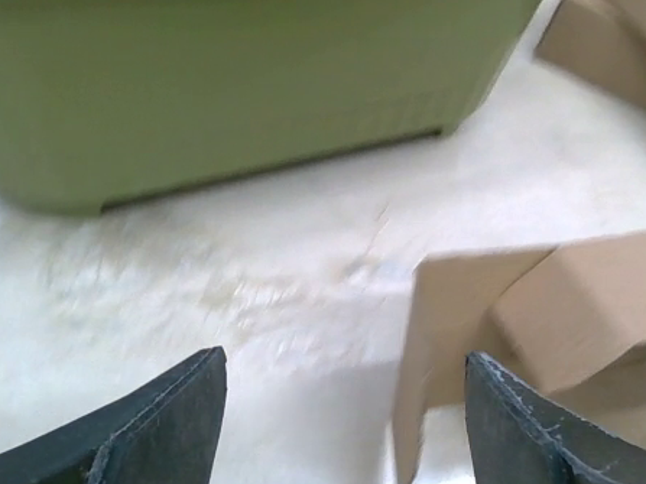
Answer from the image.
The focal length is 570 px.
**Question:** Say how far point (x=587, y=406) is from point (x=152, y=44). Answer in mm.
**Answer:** Around 285 mm.

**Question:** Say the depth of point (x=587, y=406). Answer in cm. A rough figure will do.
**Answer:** Roughly 30 cm.

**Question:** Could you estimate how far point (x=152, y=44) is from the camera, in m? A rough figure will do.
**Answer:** I'd estimate 0.24 m.

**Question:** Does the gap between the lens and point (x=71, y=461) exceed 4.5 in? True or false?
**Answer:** false

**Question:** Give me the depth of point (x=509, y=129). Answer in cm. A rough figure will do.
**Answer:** Depth: 43 cm.

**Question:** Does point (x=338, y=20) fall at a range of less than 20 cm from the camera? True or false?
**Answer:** false

